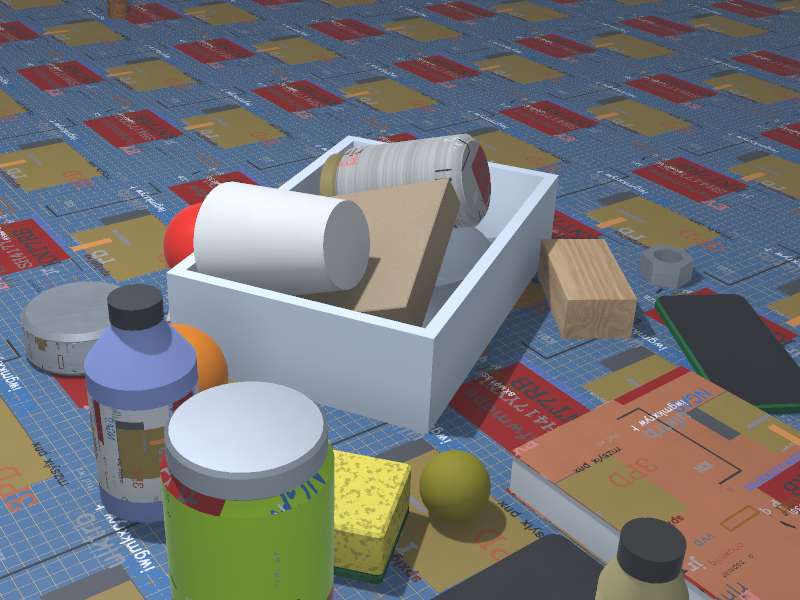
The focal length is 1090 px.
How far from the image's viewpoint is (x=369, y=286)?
2.505ft

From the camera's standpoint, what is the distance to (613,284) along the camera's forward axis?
2.790 ft

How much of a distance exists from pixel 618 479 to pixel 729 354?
21.8 centimetres

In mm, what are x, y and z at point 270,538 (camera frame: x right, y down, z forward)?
(-55, 102, 463)

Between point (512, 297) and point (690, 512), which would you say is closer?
point (690, 512)

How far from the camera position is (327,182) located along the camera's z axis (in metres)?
0.888

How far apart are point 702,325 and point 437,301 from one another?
210 millimetres

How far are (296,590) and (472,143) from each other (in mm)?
467

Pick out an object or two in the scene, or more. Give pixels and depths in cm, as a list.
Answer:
- jar (249, 495): 45.2 cm
- can (65, 325): 76.7 cm

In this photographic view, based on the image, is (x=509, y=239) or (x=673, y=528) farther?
(x=509, y=239)

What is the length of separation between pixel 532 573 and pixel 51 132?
80.5 cm

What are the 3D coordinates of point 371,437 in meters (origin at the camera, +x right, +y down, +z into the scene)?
(-0.019, 0.092, 0.724)

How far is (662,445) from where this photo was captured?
67.8cm

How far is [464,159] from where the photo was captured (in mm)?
846

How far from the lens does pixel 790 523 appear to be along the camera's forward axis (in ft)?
2.026

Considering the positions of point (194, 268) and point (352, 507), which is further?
point (194, 268)

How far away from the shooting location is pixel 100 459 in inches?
24.91

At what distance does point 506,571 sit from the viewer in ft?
1.991
